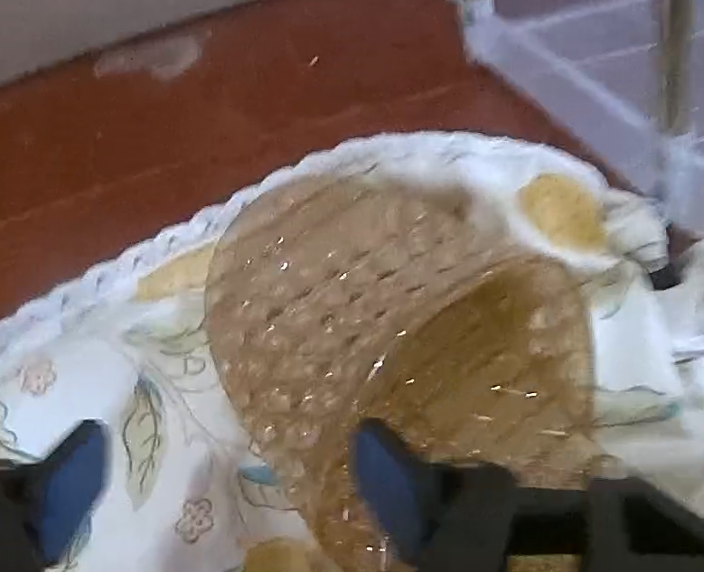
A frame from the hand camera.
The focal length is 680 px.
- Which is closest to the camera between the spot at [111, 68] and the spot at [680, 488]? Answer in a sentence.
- The spot at [680, 488] is in front.
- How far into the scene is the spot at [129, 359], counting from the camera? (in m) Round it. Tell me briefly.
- About 0.23 meters from the camera.
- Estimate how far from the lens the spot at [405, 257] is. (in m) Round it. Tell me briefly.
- 0.20 meters from the camera.
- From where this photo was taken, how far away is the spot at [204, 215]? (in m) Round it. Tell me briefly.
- Roughly 0.27 meters from the viewpoint.
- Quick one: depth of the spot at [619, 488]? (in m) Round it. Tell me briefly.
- 0.09 meters.
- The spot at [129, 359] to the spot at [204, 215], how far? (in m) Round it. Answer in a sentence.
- My estimate is 0.07 meters.
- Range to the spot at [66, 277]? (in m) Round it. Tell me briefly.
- 0.28 meters, roughly.
